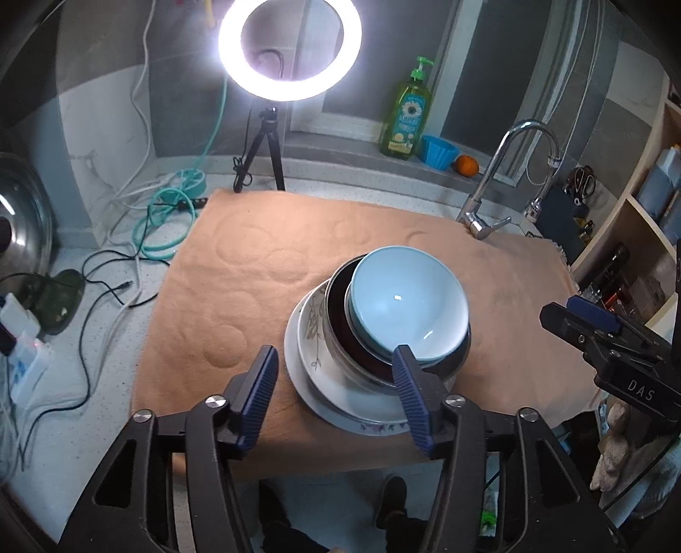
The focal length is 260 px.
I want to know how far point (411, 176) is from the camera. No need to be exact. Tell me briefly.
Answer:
Estimated at 25 in.
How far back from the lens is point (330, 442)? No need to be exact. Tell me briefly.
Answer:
Close to 9 in.
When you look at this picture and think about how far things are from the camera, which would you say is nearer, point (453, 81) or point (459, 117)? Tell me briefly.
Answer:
Point (453, 81) is closer.
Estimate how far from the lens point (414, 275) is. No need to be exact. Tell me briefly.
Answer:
9 in.
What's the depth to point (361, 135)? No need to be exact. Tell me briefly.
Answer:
It's about 25 in away.
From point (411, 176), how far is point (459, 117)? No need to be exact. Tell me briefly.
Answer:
Estimated: 11 in.
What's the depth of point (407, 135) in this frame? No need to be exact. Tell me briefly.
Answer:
About 22 in.
